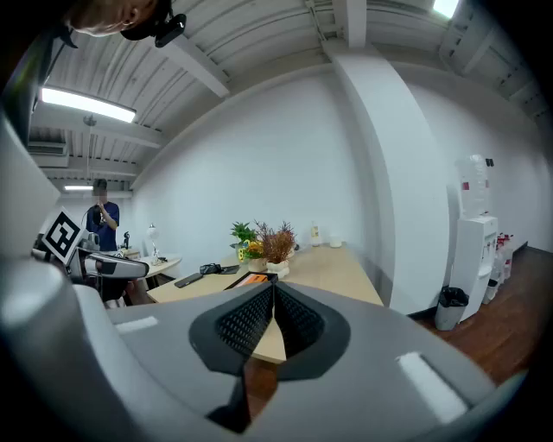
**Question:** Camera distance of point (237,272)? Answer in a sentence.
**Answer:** Point (237,272) sits 26.5 in from the camera.

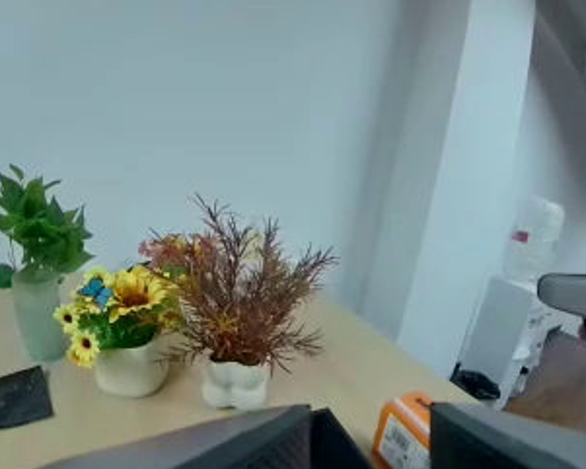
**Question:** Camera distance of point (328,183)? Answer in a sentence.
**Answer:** Point (328,183) sits 44.1 in from the camera.

